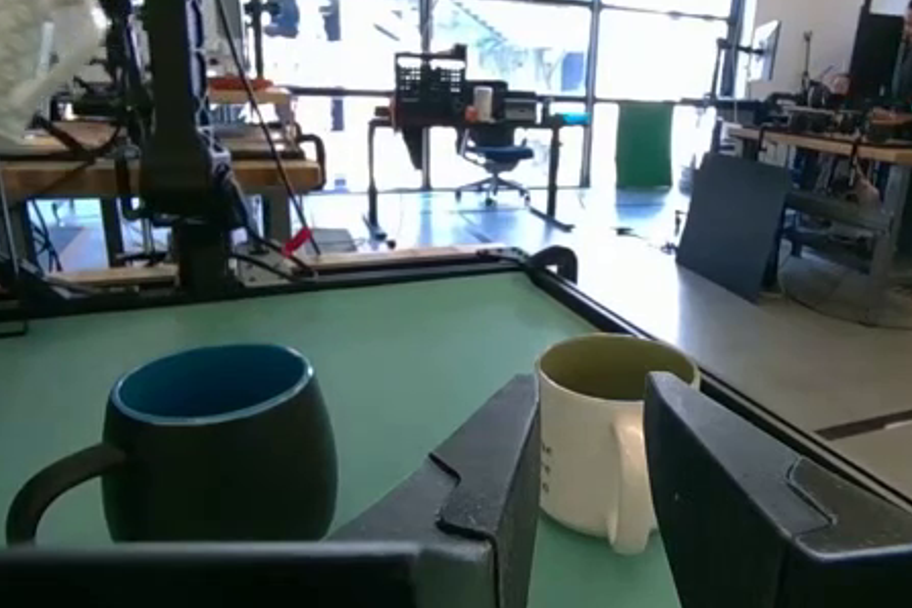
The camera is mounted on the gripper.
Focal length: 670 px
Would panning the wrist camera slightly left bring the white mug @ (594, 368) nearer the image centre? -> no
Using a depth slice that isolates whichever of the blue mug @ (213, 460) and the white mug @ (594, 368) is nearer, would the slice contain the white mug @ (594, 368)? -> no
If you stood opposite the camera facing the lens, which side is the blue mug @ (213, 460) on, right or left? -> right
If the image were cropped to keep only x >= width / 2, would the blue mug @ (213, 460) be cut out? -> yes
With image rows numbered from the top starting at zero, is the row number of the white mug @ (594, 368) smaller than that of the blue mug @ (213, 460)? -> yes
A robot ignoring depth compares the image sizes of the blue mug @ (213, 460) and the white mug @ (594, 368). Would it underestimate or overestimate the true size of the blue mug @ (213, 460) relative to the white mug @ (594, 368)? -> overestimate
